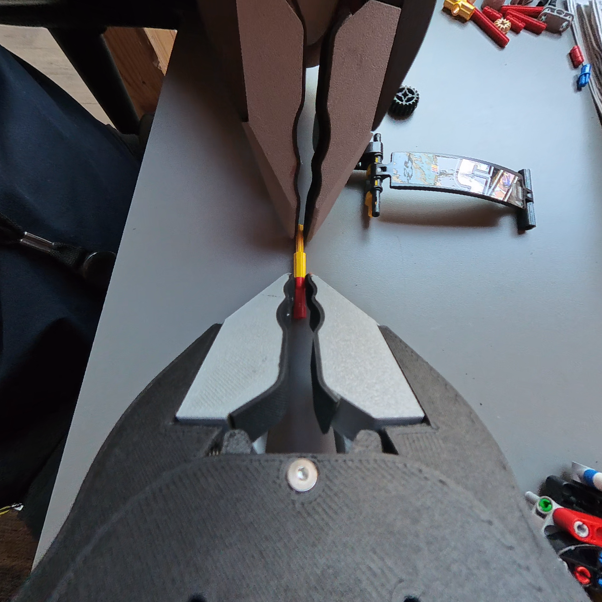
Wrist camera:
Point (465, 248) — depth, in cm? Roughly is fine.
Point (465, 248) sits about 16 cm away.
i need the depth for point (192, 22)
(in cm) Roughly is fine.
The depth is 21 cm.
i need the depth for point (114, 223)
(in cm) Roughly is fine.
22 cm or so.
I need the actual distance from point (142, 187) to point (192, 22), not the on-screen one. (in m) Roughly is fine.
They're about 0.16 m apart.
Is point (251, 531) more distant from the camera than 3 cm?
yes
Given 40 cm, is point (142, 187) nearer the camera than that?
yes
